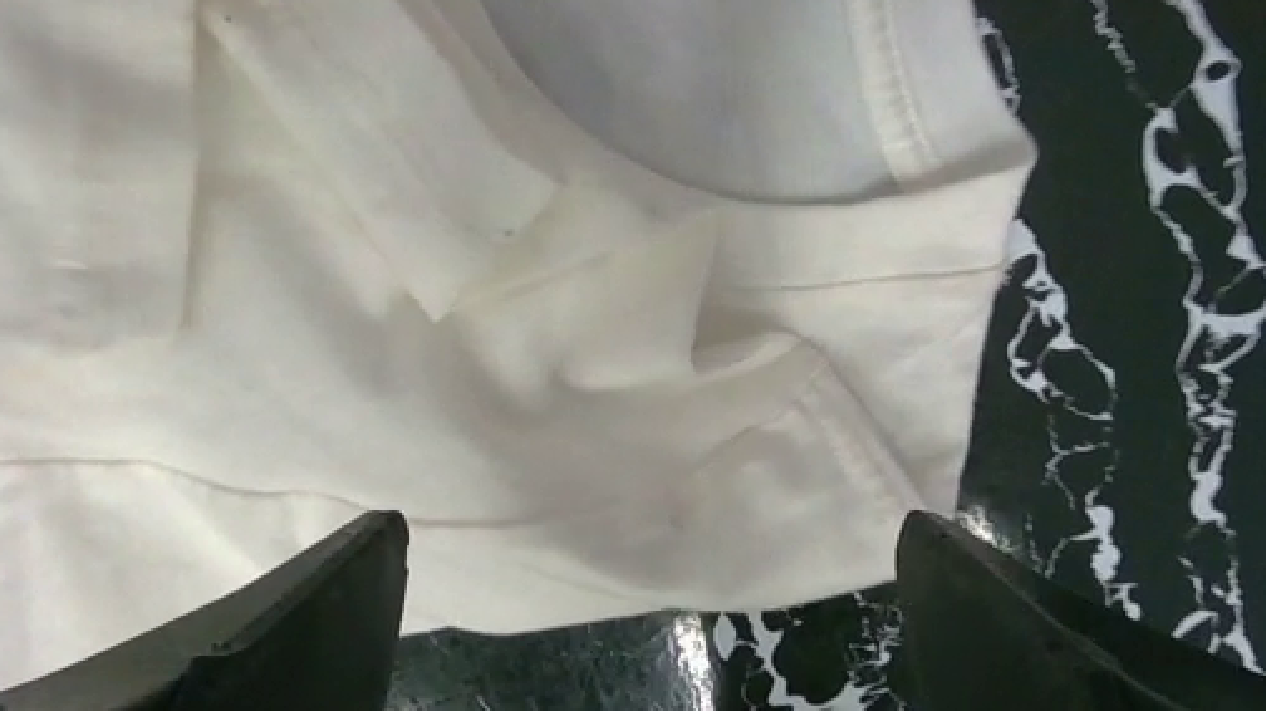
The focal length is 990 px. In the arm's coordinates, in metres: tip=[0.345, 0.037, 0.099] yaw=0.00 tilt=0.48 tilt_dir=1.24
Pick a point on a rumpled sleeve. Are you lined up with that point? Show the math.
Rumpled sleeve: at (676, 352)
Spot straight below the gripper: (594, 355)
Offset right in the image ≈ 0.019 m
Offset up in the image ≈ -0.001 m
Image right, in the arm's axes = (cos(yaw), sin(yaw)) = (cos(0.00), sin(0.00)) = (1.000, 0.000)
Image up, in the arm's axes = (-sin(yaw), cos(yaw)) = (0.000, 1.000)
Move = offset right × image right + offset up × image up = 0.019 × (1.000, 0.000) + (-0.001) × (0.000, 1.000) = (0.019, -0.001) m
New position = tip + move = (0.345, 0.037) + (0.019, -0.001) = (0.364, 0.036) m
Length of the move = √(0.019² + (-0.001)²) = 0.019 m
Lined up (within 0.02 m)? 0.019 < 0.02, so yes
